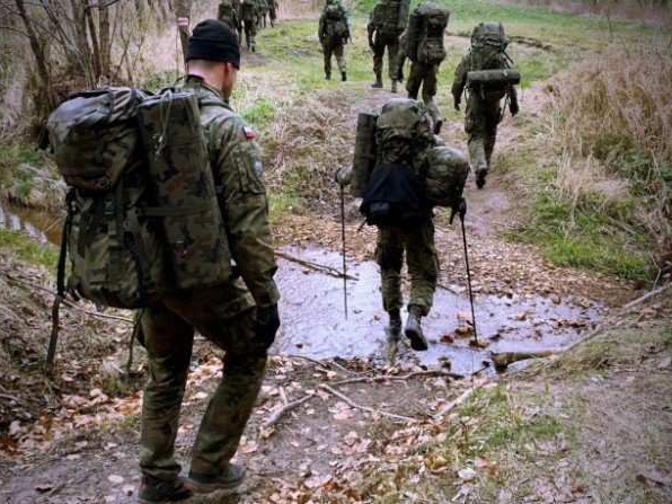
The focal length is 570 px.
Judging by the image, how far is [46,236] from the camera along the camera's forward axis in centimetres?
786

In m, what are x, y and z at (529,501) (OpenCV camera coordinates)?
(0.92, 1.18, 2.71)

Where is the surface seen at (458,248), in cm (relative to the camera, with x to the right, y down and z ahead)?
(163, -4, 759)

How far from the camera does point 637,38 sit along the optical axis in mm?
11994

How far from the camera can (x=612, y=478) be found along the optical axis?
274 cm

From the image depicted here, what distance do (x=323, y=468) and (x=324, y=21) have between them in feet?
40.9

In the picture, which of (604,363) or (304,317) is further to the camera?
(304,317)

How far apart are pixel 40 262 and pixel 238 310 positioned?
4.60 m

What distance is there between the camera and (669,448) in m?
2.91

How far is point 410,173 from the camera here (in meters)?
4.71

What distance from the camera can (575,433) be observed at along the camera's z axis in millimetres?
3076

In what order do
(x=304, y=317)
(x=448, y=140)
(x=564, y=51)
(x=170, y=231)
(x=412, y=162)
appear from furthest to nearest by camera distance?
(x=564, y=51)
(x=448, y=140)
(x=304, y=317)
(x=412, y=162)
(x=170, y=231)

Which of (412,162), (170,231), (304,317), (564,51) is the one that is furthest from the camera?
(564,51)

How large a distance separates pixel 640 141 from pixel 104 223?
29.3 ft

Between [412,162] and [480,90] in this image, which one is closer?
[412,162]

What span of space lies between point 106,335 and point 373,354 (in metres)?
2.50

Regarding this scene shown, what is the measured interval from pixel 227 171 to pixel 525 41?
17644 millimetres

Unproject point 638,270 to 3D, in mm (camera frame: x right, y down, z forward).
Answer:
(3723, 222, 7041)

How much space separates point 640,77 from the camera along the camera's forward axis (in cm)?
951

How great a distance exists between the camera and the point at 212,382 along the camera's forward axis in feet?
15.1

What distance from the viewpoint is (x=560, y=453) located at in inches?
116

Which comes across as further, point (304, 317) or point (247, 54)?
point (247, 54)

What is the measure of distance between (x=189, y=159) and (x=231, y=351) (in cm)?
103
